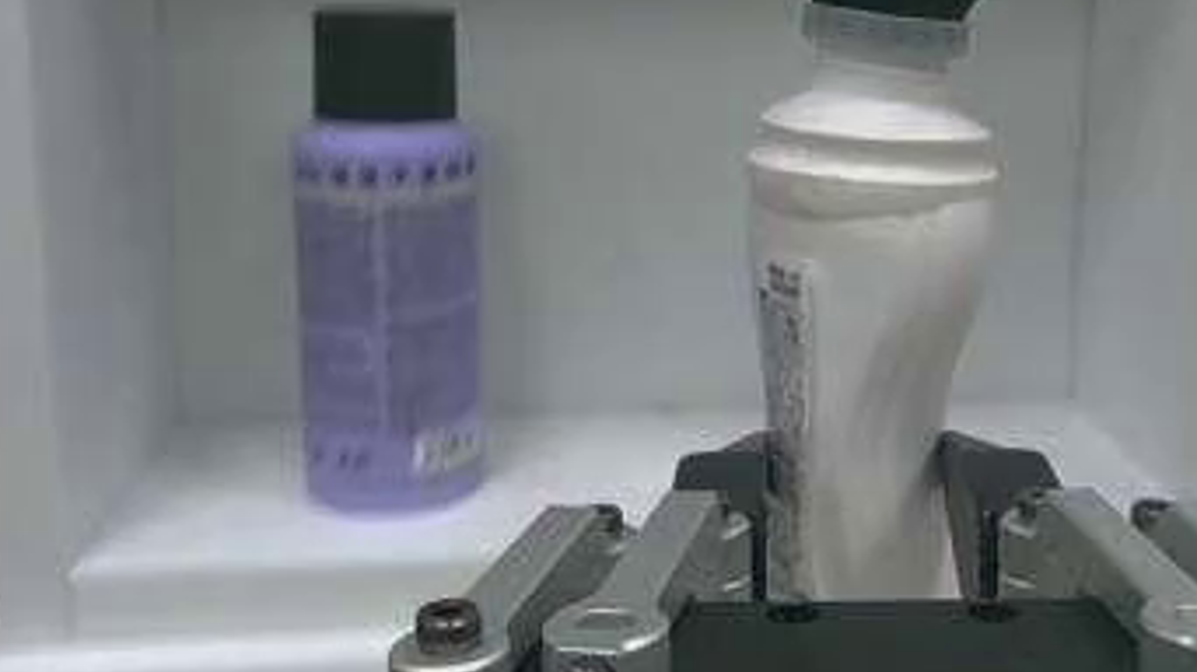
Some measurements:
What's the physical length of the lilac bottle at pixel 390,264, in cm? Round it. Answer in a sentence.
Based on the photo, the length of the lilac bottle at pixel 390,264 is estimated at 12 centimetres.
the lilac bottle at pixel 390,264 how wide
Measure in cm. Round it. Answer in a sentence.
Edge to edge, the lilac bottle at pixel 390,264 spans 4 centimetres.
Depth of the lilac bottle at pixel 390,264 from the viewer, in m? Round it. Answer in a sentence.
From where the picture was taken, the lilac bottle at pixel 390,264 is about 0.32 metres away.
